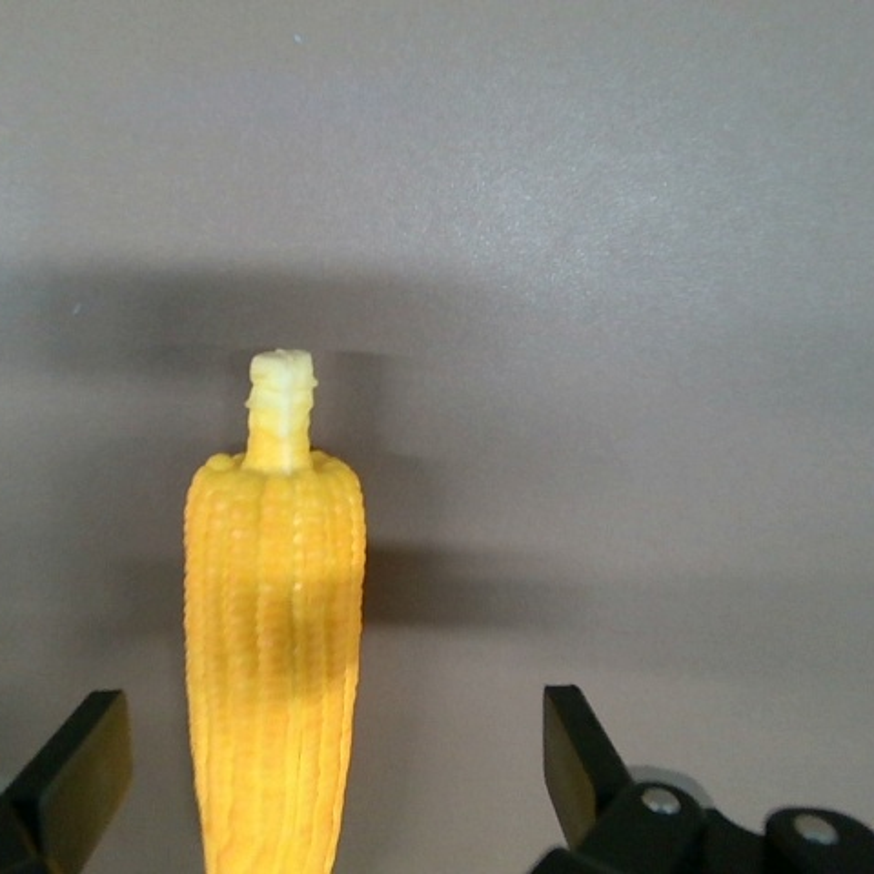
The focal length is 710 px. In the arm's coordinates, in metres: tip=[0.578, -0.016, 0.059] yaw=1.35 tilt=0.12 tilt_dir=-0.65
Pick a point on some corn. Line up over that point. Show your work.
Corn: at (277, 658)
Spot straight below the gripper: (350, 632)
Offset right in the image ≈ -0.019 m
Offset up in the image ≈ -0.003 m
Image right, in the arm's axes = (cos(yaw), sin(yaw)) = (cos(1.35), sin(1.35)) = (0.219, 0.976)
Image up, in the arm's axes = (-sin(yaw), cos(yaw)) = (-0.976, 0.219)
Move = offset right * image right + offset up * image up = -0.019 * (0.219, 0.976) + (-0.003) * (-0.976, 0.219) = (-0.001, -0.019) m
Goal = tip + move = (0.578, -0.016) + (-0.001, -0.019) = (0.577, -0.035) m
Distance to move = sqrt((-0.001)^2 + (-0.019)^2) = 0.019 m
Lined up before the move (within 0.02 m)? 0.019 < 0.02, so yes
